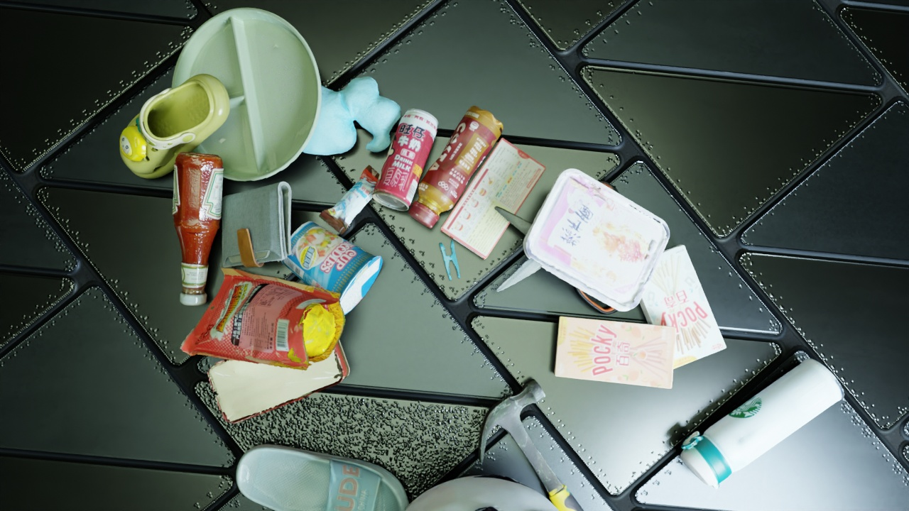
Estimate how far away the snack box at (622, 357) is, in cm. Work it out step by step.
Opposite edges: (556, 346), (673, 358)
Physical size across the view: about 16.2 cm
Size in pixels = sqrt((673 - 556)^2 + (358 - 346)^2) = 118 px
Focal length: about 650 px
Depth = focal length * physical size / size in pixels = 650 * 16.2 / 118 = 89.2 cm
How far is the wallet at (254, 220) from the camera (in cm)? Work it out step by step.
Opposite edges: (257, 187), (256, 266)
Physical size across the view: about 10.5 cm
Size in pixels = sqrt((257 - 256)^2 + (266 - 187)^2) = 79 px
Depth = focal length * physical size / size in pixels = 650 * 10.5 / 79 = 86.4 cm
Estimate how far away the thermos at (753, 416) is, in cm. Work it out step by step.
Opposite edges: (689, 470), (830, 371)
Physical size across the view: about 23.4 cm
Size in pixels = sqrt((830 - 689)^2 + (470 - 371)^2) = 172 px
Depth = focal length * physical size / size in pixels = 650 * 23.4 / 172 = 88.4 cm
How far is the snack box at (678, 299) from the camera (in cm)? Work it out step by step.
Opposite edges: (664, 251), (708, 356)
Physical size across the view: about 16.0 cm
Size in pixels = sqrt((708 - 664)^2 + (356 - 251)^2) = 114 px
Depth = focal length * physical size / size in pixels = 650 * 16.0 / 114 = 91.2 cm
